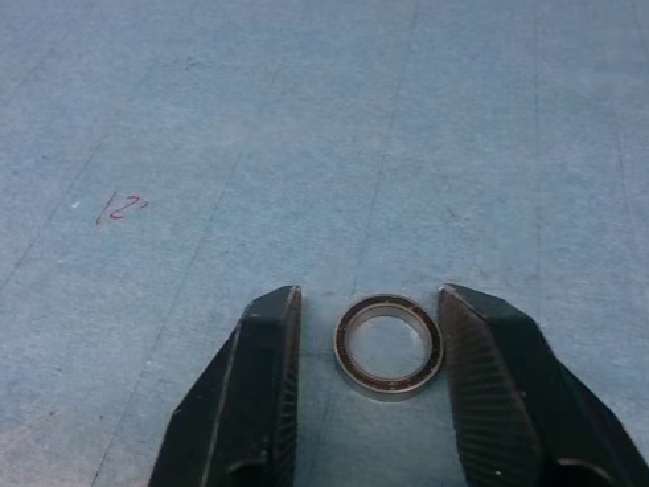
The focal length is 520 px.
point [546, 278] camera depth (centimetres)	11.6
d(point [291, 286], point [602, 143]) (centimetres)	9.6
viewer distance to point [52, 143] (centimetres)	14.4
line length point [64, 459] to point [545, 384] (centimetres)	8.0
